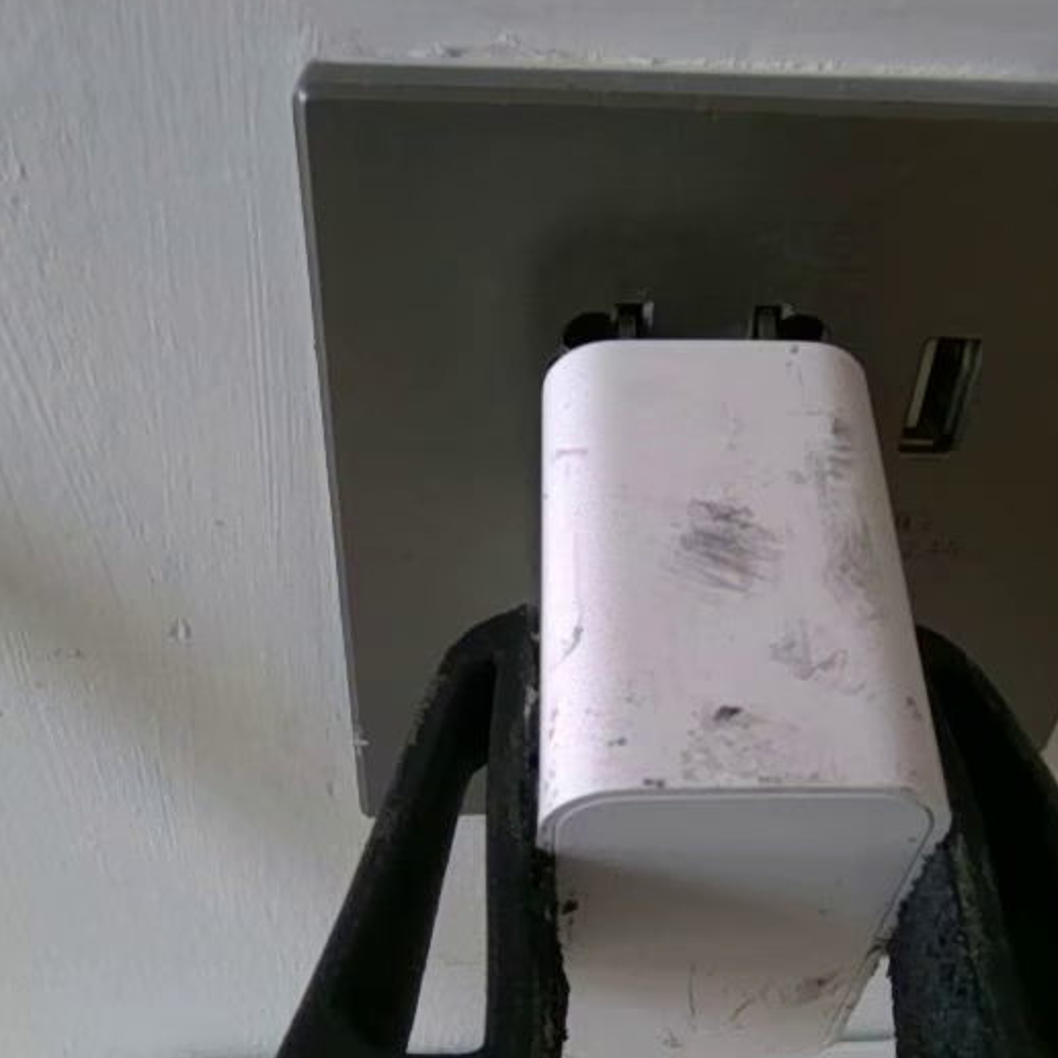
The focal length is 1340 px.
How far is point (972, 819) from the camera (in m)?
0.101
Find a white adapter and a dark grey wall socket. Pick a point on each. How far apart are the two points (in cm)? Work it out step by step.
White adapter: pixel (739, 786), depth ≈ 9.5 cm
Dark grey wall socket: pixel (993, 228), depth ≈ 12.0 cm
Difference across the image ≈ 5.5 cm
Depth difference = 12.0 − 9.5 = 2.5 cm
Straight-line distance = √(difference across the image² + depth difference²) = √(5.5² + 2.5²) = 6.0 cm
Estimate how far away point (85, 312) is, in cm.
12.9
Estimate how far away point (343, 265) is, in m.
0.119
